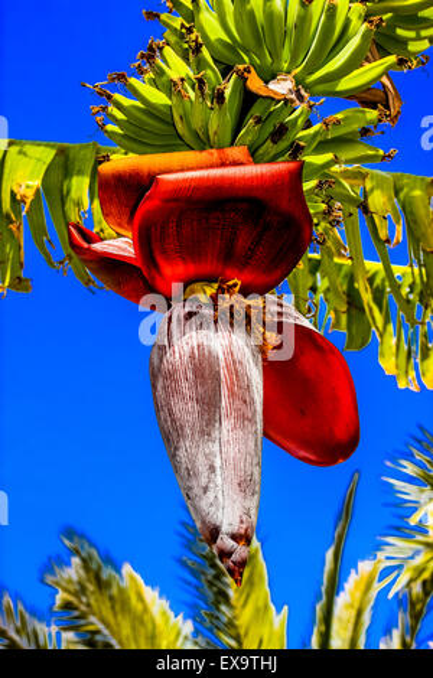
For a two-finger grasp, how wide is the green banana located at 357,78?
Approx. 2.0 centimetres
For a two-finger grasp, how wide is the red bract located at 309,394?
Approx. 9.3 centimetres
Report the longest visible dimension of the green banana located at 357,78.
Approx. 8.8 centimetres
How far is the green frond located at 332,574 from me, looking through this camera?
Approx. 224.7 centimetres
How far off is the green banana located at 357,78 from whoever took this picture?
Approx. 112.9 centimetres
